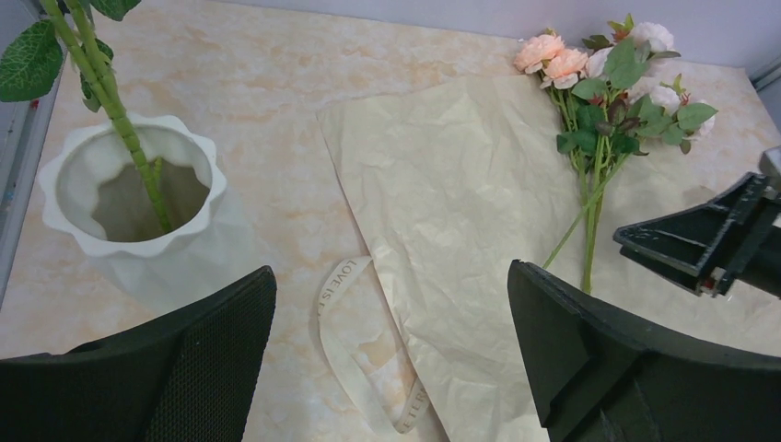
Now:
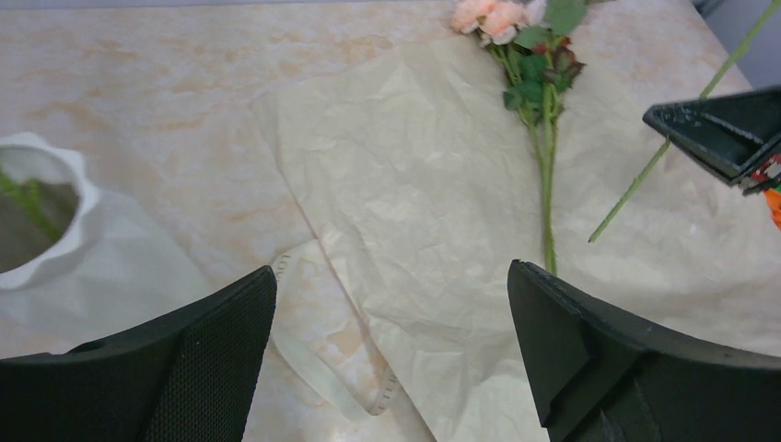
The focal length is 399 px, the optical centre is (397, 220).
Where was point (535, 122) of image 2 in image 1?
[585, 170]
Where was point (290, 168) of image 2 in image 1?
[347, 176]
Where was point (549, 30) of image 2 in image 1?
[608, 83]
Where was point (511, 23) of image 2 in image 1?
[575, 70]
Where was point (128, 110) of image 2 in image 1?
[203, 97]
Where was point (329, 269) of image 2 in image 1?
[372, 280]
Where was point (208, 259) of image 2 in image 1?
[258, 252]
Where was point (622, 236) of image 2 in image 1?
[657, 295]
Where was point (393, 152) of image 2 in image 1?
[446, 177]
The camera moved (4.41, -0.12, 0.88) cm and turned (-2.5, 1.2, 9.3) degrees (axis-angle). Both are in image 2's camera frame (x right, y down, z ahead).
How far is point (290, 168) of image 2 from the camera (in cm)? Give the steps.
In image 1: (347, 176)
Lens distortion: small
Corrected for the turn = (347, 176) rotated by (2.5, -1.2, -9.3) degrees = (330, 168)
Disparity in x = 330 - 290 = 40 px
Pixels from centre = 330 - 397 = -67 px
Depth = (focal length * move right - pixels from centre * move ahead) / disparity = (399 * 4.41 - (-67) * 0.88) / 40 = (1759.59 - (-58.96)) / 40 = 1818.55 / 40 = 45.5 cm
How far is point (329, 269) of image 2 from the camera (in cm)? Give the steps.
In image 1: (372, 280)
Lens distortion: small
Corrected for the turn = (372, 280) rotated by (2.5, -1.2, -9.3) degrees = (372, 266)
Disparity in x = 372 - 329 = 43 px
Pixels from centre = 372 - 397 = -25 px
Depth = (focal length * move right - pixels from centre * move ahead) / disparity = (399 * 4.41 - (-25) * 0.88) / 43 = (1759.59 - (-22)) / 43 = 1781.59 / 43 = 41.4 cm
